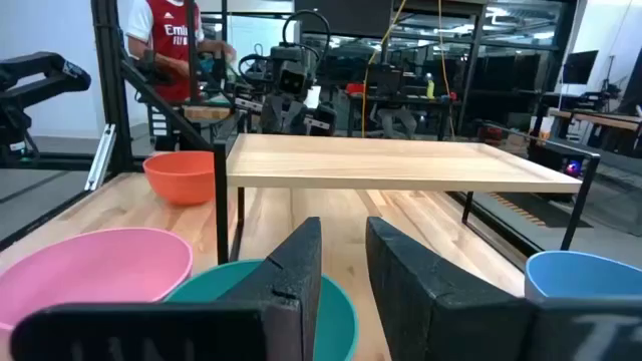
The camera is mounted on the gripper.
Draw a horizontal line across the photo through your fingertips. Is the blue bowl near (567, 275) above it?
No.
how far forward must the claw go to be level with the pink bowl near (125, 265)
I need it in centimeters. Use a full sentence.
Ignoring sideways offset, the pink bowl near (125, 265) is ahead of the fingertips along the approach axis by 19.6 cm.
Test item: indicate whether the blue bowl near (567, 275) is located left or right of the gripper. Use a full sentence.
Relative to the end effector, the blue bowl near (567, 275) falls on the right.
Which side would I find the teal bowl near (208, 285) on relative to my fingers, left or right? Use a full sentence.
The lateral correction needed for the teal bowl near (208, 285) is to the left.
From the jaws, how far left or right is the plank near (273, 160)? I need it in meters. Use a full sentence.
The arm's lateral step to align the jaws with the plank near (273, 160) is 0.060 m left.
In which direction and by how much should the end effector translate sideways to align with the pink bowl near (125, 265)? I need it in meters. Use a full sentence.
The off-center distance of the pink bowl near (125, 265) from the gripper centerline is 0.214 m left.
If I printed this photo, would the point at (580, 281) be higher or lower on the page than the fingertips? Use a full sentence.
The point at (580, 281) is lower in the photo.
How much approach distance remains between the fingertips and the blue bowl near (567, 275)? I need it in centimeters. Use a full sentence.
Along the gripper's pointing direction, the blue bowl near (567, 275) lies ahead of the fingertips by 10.8 cm.
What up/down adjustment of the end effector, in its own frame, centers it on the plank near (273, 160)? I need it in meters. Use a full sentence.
The gripper's vertical error to the plank near (273, 160), expressed in its own frame, is 0.051 m down.
